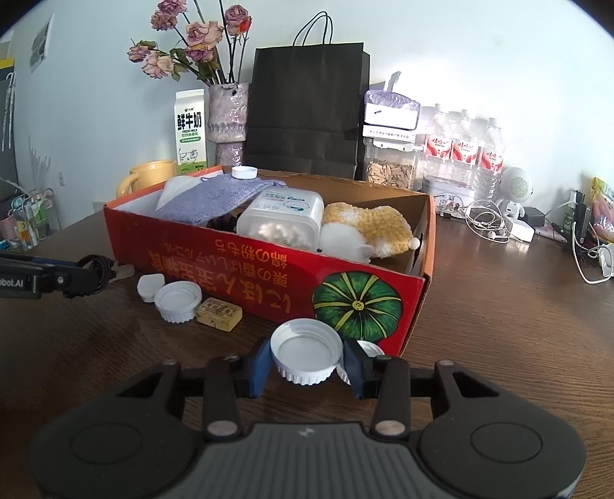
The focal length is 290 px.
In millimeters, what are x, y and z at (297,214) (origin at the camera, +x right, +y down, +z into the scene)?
(-7, -46, 211)

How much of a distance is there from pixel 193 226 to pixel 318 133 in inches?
17.22

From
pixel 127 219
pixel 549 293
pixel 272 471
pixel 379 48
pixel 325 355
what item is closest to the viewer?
pixel 272 471

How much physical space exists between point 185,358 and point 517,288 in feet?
1.198

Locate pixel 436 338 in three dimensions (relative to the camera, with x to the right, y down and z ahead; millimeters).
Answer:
(104, 50, 212)

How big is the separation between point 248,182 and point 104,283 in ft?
0.551

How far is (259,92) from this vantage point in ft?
1.742

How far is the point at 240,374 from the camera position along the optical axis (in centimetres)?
8.9

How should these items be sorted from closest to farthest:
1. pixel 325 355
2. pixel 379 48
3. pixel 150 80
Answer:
pixel 325 355 < pixel 379 48 < pixel 150 80

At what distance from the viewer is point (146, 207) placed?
0.308 metres

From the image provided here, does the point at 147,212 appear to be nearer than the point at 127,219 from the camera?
No

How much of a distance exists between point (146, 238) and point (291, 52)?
517mm

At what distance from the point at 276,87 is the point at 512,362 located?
63.1 centimetres

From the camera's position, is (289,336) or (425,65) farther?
(425,65)

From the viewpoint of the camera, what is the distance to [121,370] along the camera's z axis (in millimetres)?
164

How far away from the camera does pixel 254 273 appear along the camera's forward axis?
20.0cm

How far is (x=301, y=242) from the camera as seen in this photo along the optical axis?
0.214 meters

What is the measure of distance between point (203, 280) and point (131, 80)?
102.5cm

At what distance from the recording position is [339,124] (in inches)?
20.15

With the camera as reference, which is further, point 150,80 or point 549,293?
point 150,80

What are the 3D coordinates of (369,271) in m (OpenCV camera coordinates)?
(0.036, -0.003, 0.163)

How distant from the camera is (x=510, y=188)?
49.1 cm

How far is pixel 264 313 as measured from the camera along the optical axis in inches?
8.55
